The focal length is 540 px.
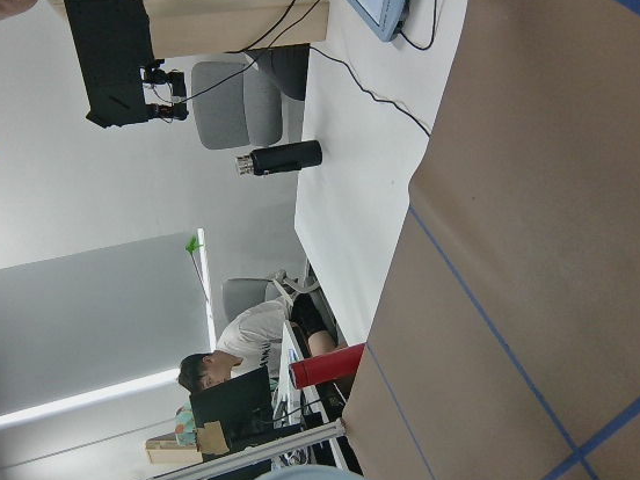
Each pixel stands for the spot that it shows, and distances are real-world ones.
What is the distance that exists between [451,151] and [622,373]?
0.322m

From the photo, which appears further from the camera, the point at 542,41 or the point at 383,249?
the point at 383,249

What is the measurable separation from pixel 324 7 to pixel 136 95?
1.518 feet

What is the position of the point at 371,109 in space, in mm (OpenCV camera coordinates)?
(106, -270, 1113)

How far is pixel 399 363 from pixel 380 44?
0.598 metres

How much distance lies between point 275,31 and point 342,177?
1.224ft

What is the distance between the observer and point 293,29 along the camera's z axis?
119.9 cm

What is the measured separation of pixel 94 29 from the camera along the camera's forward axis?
1053 mm

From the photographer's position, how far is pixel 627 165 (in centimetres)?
45.5

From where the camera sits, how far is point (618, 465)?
0.534 m

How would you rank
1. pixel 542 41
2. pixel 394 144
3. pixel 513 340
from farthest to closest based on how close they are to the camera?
pixel 394 144, pixel 513 340, pixel 542 41

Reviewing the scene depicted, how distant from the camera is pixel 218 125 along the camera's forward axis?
8.579 ft

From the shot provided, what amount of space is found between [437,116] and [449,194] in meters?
0.102

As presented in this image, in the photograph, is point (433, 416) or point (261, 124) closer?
point (433, 416)

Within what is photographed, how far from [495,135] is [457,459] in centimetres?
52.5

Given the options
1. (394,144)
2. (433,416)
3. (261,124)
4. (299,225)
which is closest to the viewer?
(433,416)

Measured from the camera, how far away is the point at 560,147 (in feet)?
1.707

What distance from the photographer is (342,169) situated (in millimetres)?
1321

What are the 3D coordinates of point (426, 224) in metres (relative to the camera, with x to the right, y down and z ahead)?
(0.155, -0.023, 0.789)

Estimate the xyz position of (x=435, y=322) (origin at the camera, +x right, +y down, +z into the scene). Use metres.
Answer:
(0.177, 0.127, 0.827)

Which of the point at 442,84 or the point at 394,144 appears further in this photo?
the point at 394,144

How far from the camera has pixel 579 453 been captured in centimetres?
58.4

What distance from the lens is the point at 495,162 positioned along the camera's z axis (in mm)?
615
